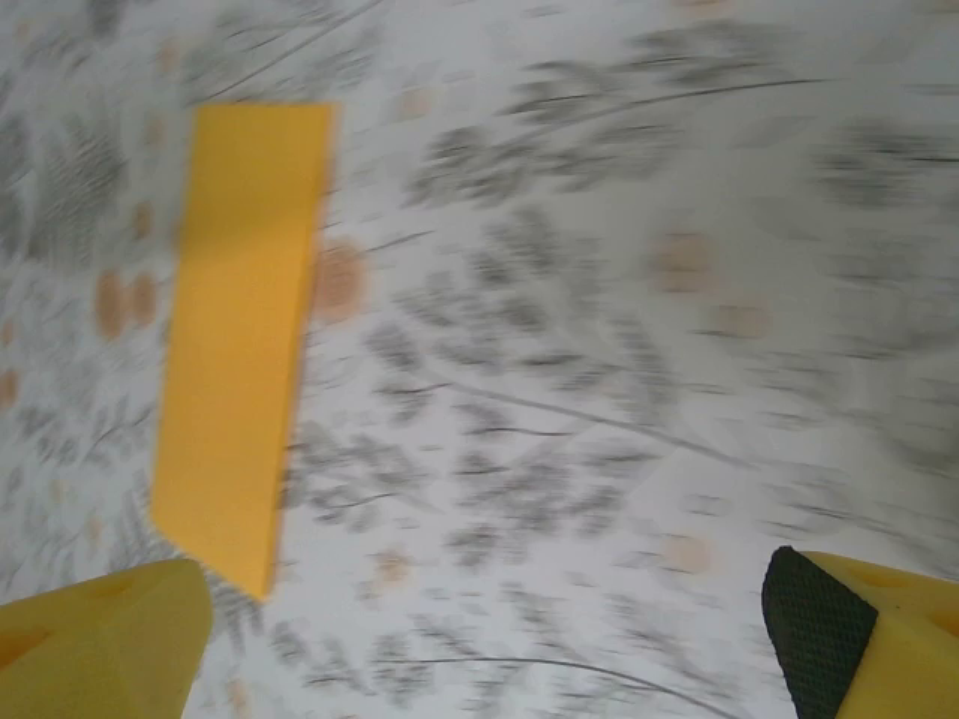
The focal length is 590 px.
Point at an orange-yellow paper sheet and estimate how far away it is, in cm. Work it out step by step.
Location: (261, 156)
Edges: (207, 564), (268, 105)
Size in the image = √((268 − 207)² + (564 − 105)²) = 463 px
Actual size ≈ 19.7 cm
Distance = focal length × actual size ÷ size in the image = 590 × 19.7 ÷ 463 = 25.1 cm
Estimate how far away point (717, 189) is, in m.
0.128
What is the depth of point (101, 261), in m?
0.321
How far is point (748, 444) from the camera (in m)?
0.126
